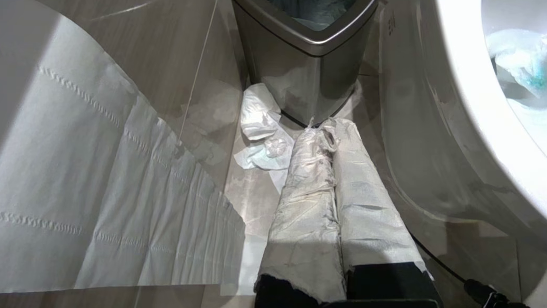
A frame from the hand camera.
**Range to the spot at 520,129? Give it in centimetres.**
30.1 centimetres

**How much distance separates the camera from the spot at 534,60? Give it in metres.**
0.477 metres

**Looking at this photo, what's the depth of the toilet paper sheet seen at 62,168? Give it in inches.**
5.3 inches

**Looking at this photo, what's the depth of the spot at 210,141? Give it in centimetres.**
60.2 centimetres

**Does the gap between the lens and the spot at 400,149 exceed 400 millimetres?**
Yes

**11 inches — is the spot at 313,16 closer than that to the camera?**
No

